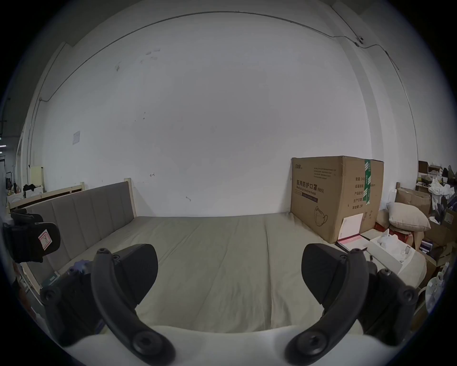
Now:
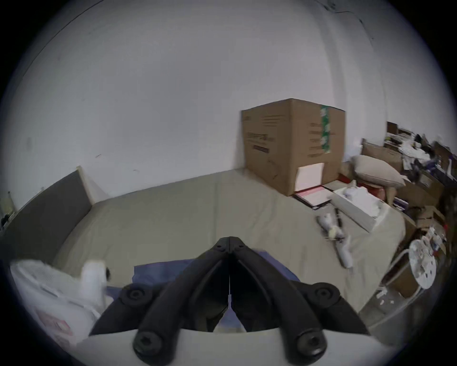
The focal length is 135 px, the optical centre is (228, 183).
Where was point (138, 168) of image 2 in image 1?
[189, 197]
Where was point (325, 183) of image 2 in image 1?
[363, 232]
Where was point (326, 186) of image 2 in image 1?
[363, 235]
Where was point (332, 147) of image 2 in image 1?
[371, 198]
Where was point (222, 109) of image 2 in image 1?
[275, 155]
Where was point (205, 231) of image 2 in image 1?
[259, 269]
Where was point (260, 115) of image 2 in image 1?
[311, 166]
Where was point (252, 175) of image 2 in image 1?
[297, 221]
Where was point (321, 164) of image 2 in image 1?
[362, 215]
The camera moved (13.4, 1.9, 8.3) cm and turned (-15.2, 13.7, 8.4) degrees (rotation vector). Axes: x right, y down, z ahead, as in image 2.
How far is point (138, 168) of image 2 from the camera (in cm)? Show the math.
In image 1: (189, 197)
Lens distortion: too large to triangulate
Depth ≈ 92.2 cm
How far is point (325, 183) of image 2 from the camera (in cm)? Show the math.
In image 1: (363, 232)
Lens distortion: too large to triangulate
Depth ≈ 73.8 cm
